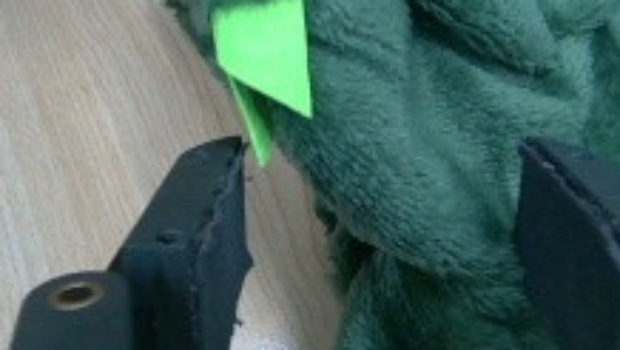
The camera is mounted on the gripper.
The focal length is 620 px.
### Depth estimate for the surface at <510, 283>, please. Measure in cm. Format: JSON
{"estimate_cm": 9.6}

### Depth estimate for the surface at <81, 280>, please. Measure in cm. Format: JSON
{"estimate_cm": 6.9}

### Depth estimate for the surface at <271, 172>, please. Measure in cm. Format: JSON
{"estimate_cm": 15.6}

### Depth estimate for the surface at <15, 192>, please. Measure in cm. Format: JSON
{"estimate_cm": 15.0}

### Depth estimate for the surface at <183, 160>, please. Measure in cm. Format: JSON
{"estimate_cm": 9.5}

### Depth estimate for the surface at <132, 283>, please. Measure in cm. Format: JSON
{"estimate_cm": 7.1}

